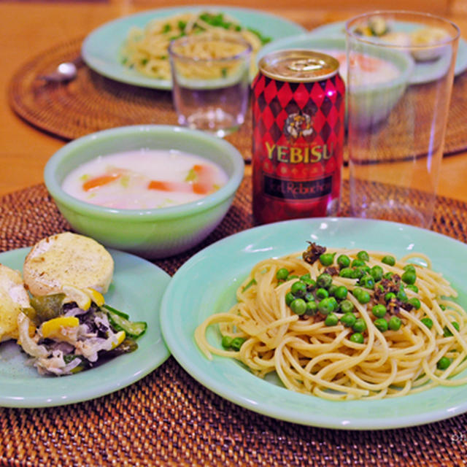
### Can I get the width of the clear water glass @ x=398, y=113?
Around 8 cm.

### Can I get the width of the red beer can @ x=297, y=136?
Around 6 cm.

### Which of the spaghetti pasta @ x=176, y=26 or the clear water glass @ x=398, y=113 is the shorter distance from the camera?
The clear water glass.

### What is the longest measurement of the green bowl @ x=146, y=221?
Around 14 cm.

